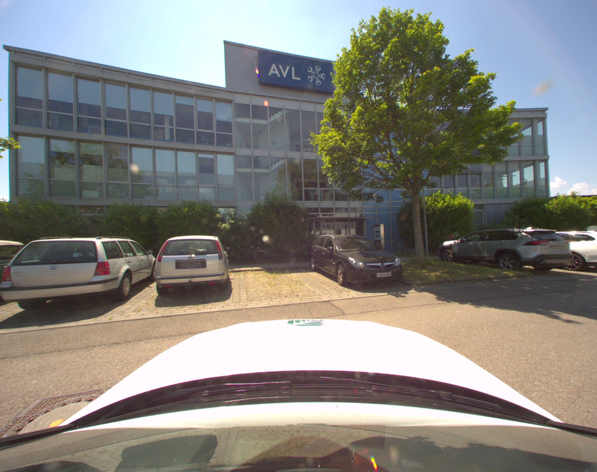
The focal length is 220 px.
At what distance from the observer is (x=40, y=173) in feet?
39.0

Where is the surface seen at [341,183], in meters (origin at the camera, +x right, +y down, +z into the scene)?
(1.91, -2.45, 10.83)

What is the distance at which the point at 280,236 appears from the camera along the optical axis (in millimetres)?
11761

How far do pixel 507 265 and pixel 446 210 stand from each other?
245 inches

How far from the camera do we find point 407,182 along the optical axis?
939 cm

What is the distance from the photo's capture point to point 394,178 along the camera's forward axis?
7898 millimetres

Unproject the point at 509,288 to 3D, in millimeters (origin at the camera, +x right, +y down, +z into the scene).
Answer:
(5669, 1451, 6111)

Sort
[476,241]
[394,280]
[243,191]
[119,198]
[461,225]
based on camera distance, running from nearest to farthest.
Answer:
[394,280] < [476,241] < [119,198] < [461,225] < [243,191]

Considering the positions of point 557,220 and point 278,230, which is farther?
point 557,220

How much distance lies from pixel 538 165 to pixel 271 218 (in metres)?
24.3

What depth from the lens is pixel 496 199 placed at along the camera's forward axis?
62.7ft

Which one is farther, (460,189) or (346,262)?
(460,189)

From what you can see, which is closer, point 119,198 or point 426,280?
point 426,280

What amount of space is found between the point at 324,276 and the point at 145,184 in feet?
41.1

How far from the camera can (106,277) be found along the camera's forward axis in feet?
15.0

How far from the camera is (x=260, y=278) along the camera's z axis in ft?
25.8

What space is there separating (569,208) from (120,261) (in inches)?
939

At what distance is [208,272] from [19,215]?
31.0ft

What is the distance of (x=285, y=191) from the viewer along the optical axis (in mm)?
17651

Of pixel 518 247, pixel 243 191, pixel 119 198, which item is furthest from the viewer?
pixel 243 191

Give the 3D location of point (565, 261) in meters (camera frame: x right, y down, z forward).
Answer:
(9.04, 0.91, 7.69)

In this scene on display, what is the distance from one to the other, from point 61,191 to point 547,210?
29.7 m

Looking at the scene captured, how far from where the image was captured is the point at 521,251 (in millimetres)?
7991
